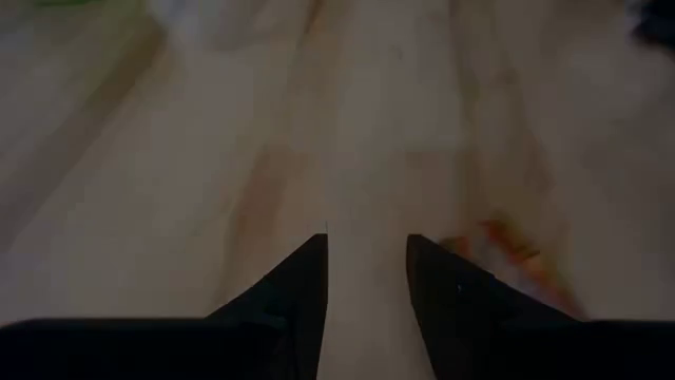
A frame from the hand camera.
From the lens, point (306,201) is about 0.201 m away.
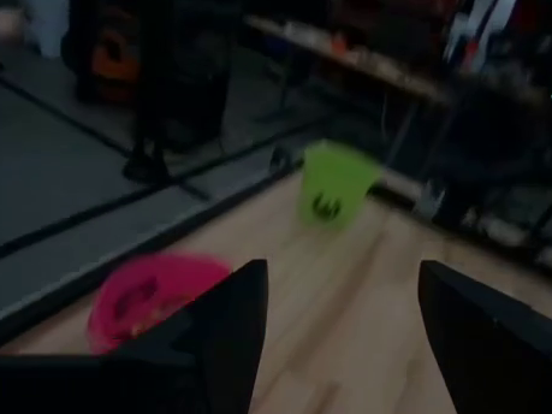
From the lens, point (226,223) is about 0.705 m away.
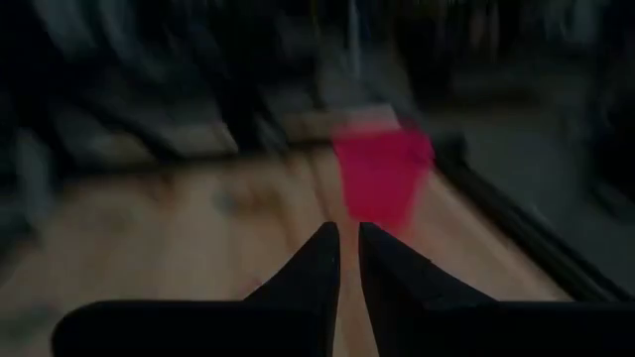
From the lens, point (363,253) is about 0.095 m away.
